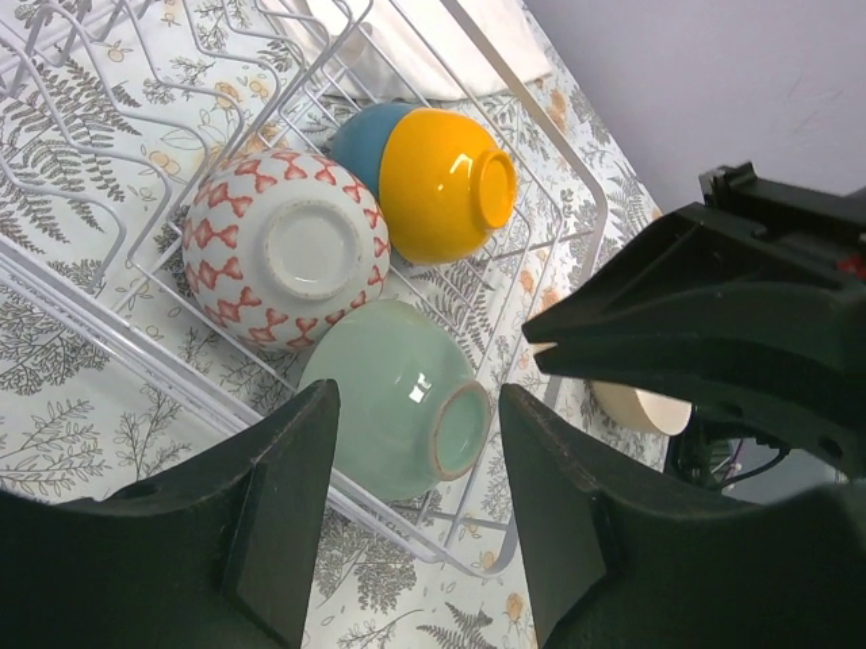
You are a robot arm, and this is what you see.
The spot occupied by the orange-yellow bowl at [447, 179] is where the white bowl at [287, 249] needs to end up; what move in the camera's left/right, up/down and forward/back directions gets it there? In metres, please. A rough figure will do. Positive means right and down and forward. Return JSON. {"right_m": 0.08, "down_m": -0.06, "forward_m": 0.08}
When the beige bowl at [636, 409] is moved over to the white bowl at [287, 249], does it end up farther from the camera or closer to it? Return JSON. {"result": "closer"}
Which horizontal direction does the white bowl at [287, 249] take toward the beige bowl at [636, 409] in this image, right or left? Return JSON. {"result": "right"}
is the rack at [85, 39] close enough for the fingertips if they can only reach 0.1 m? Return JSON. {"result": false}
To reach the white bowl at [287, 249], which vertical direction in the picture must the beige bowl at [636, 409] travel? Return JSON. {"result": "up"}
